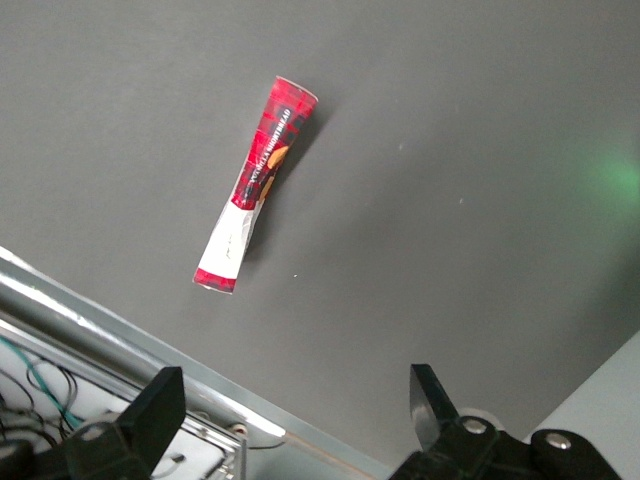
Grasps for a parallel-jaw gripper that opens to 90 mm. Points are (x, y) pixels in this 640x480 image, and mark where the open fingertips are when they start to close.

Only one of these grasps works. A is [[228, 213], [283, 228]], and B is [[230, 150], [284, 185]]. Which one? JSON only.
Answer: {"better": "B", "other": "finger_hits_object"}

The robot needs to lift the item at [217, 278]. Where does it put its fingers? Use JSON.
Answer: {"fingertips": [[226, 177], [270, 196]]}

